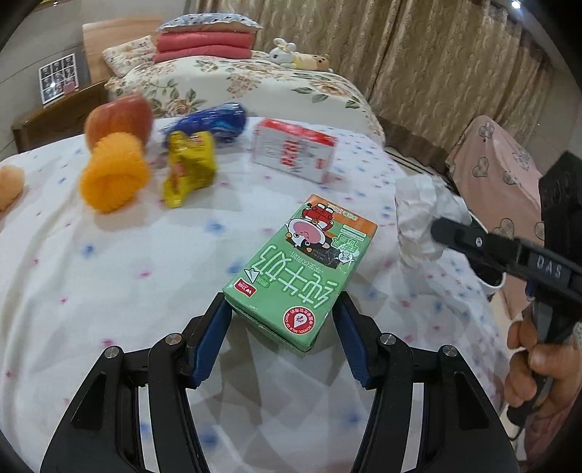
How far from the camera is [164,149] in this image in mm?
236

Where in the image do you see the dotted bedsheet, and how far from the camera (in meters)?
(109,262), 0.129 meters

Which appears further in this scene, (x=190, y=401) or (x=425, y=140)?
(x=425, y=140)

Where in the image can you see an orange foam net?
[113, 178]

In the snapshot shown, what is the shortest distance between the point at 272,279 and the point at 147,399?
0.321 ft

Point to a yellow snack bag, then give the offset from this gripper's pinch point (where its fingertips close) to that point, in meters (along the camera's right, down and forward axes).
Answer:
(189, 167), offset (-0.073, -0.092, 0.035)

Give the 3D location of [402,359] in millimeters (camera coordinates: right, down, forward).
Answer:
(42, 42, 62)

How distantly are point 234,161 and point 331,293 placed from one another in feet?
0.636

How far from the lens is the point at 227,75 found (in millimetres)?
726

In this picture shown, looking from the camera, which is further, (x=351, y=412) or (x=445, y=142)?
(x=445, y=142)

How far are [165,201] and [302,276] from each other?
0.143m

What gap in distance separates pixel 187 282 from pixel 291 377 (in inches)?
3.41

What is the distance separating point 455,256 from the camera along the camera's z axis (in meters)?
0.205

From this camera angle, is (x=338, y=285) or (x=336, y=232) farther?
(x=336, y=232)

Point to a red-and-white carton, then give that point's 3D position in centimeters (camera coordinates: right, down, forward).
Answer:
(295, 155), at (1.5, -8.8, 22.3)

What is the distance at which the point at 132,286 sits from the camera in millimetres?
123

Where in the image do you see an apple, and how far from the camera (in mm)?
[120, 116], 162 mm

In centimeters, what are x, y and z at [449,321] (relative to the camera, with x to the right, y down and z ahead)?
(14.7, 7.1, 14.5)

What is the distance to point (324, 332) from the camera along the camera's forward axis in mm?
129

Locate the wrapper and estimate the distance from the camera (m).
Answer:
(422, 218), 0.130 m

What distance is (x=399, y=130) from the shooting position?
1.628 m

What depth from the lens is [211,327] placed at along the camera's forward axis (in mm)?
86

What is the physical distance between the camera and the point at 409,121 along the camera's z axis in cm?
153.9
